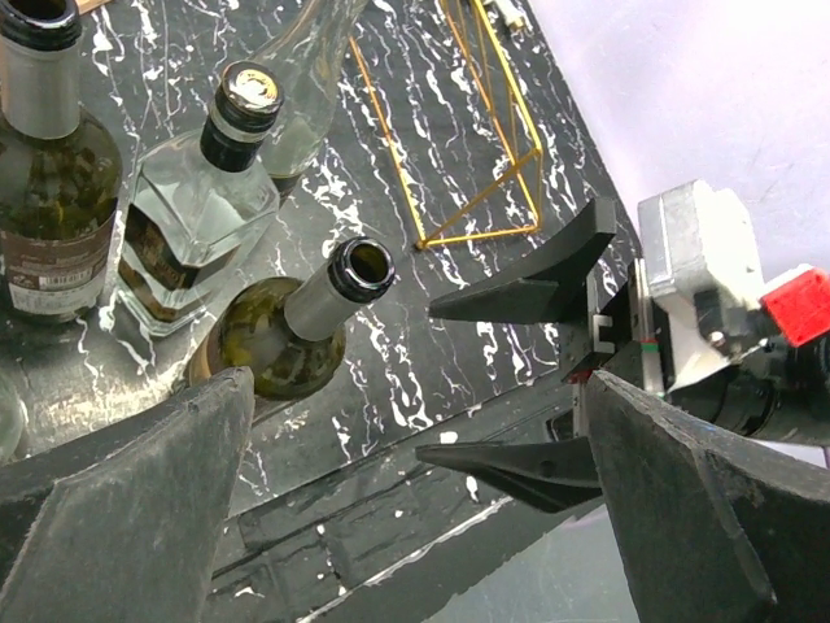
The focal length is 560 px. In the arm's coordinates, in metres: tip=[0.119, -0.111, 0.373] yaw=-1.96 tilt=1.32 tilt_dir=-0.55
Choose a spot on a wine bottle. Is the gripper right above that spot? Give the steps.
Wine bottle: pixel (36, 149)
Where the gripper would land: (172, 493)
Gap right in the image ≈ -0.117 m
Gap up in the image ≈ 0.133 m
Image right, in the arm's axes = (cos(yaw), sin(yaw)) = (cos(-1.96), sin(-1.96)) = (-0.379, -0.925)
Image up, in the arm's axes = (-sin(yaw), cos(yaw)) = (0.925, -0.379)
Move = gap right · image right + gap up · image up = -0.117 · (-0.379, -0.925) + 0.133 · (0.925, -0.379) = (0.167, 0.058) m
Goal = tip + move = (0.119, -0.111) + (0.167, 0.058) = (0.286, -0.053) m
Distance to move = √(0.167² + 0.058²) = 0.177 m
Lined up (within 0.02 m)? 0.177 ≥ 0.02, so no
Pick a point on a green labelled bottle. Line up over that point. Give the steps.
Green labelled bottle: pixel (276, 334)
Where the gripper would land: (172, 493)
Gap right in the image ≈ 0.007 m
Gap up in the image ≈ 0.065 m
Image right, in the arm's axes = (cos(yaw), sin(yaw)) = (cos(-1.96), sin(-1.96)) = (-0.379, -0.925)
Image up, in the arm's axes = (-sin(yaw), cos(yaw)) = (0.925, -0.379)
Move = gap right · image right + gap up · image up = 0.007 · (-0.379, -0.925) + 0.065 · (0.925, -0.379) = (0.057, -0.031) m
Goal = tip + move = (0.119, -0.111) + (0.057, -0.031) = (0.176, -0.142) m
Distance to move = √(0.057² + (-0.031)²) = 0.065 m
Already lined up (within 0.02 m)? 0.065 ≥ 0.02, so no
